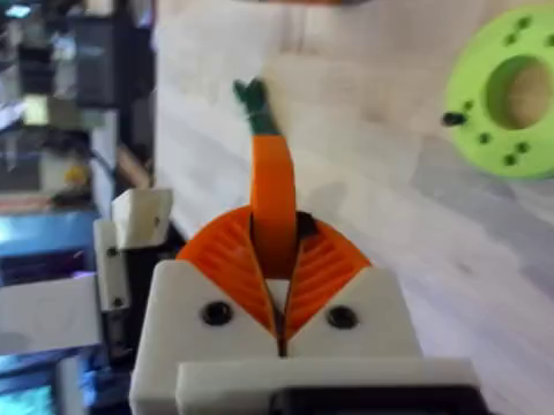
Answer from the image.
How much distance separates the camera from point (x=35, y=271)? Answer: The depth is 1891 millimetres.
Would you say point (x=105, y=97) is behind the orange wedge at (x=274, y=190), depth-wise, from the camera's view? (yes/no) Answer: yes
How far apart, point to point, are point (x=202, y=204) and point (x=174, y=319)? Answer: Just about 586 millimetres.
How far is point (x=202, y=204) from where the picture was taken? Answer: I'd say 712 millimetres.
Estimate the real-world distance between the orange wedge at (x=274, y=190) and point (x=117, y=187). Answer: Roughly 1048 millimetres.
